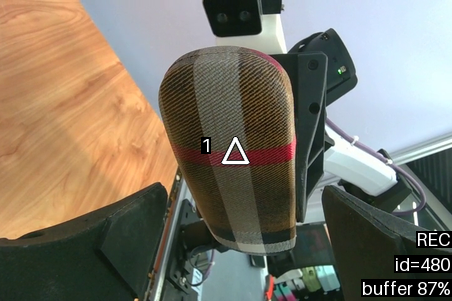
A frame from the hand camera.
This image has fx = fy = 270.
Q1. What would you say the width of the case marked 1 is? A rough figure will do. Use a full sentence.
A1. The case marked 1 has a width of 0.06 meters.

